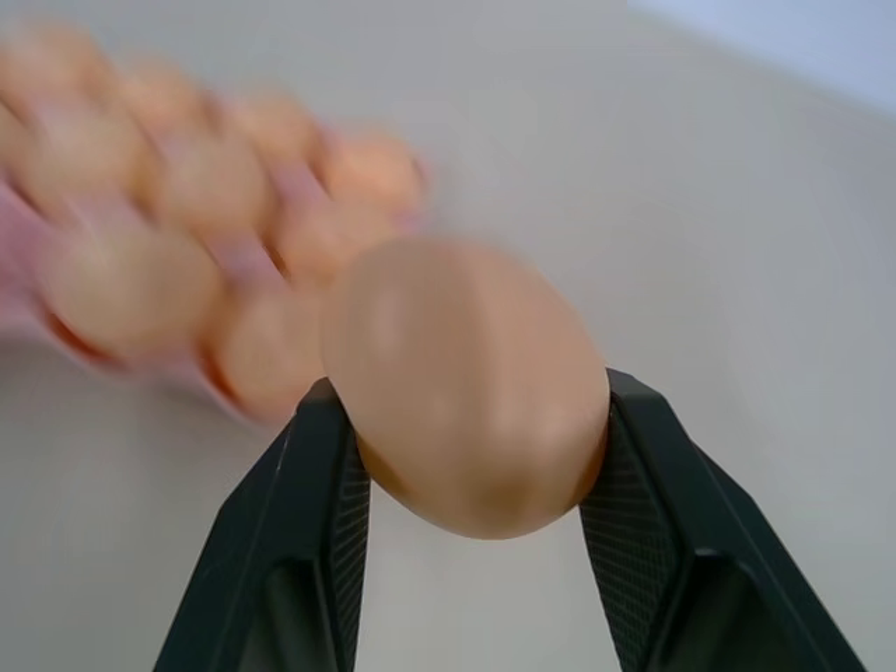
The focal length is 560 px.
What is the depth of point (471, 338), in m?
0.07
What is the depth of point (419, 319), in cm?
7.6
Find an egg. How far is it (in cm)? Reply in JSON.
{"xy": [465, 370], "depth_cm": 7.1}
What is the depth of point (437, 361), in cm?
7.3
